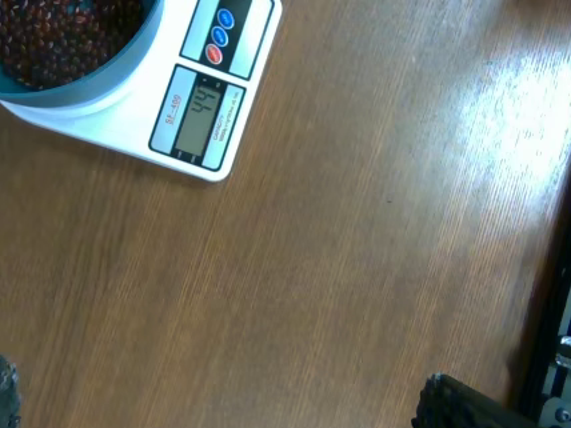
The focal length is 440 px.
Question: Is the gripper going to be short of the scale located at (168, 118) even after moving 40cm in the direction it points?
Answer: Nope

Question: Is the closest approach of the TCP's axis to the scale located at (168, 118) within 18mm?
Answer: Nope

